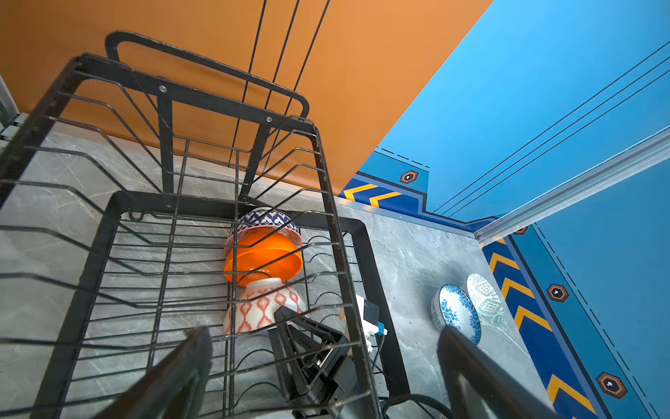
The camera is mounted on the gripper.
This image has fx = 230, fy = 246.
Of the dish rack seen at (362, 246) and the diamond bowl seen at (259, 308), which has the smaller depth?

The diamond bowl.

Of the spot at pixel (140, 366) and the spot at pixel (79, 65), which has the smaller depth?

The spot at pixel (79, 65).

Of the spot at pixel (82, 318) and the spot at pixel (355, 346), which has the smaller depth?

The spot at pixel (355, 346).

Of the spot at pixel (250, 279) and the spot at pixel (591, 126), which has the smaller depth?

The spot at pixel (250, 279).

So how far away from us is the spot at pixel (332, 92) in this picture? Roughly is fine.

40 centimeters.

